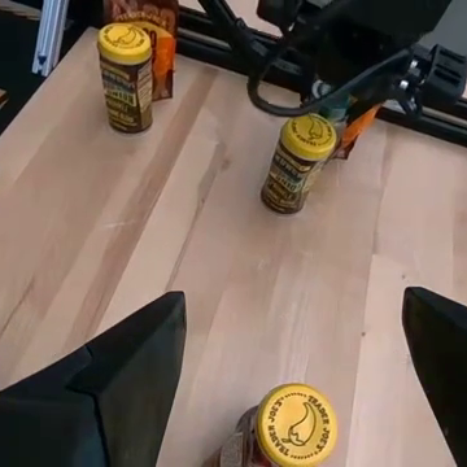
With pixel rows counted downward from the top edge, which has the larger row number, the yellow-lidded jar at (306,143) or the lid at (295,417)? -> the lid
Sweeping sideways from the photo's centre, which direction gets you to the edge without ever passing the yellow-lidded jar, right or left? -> left
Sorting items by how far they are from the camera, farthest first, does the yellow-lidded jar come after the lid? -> no
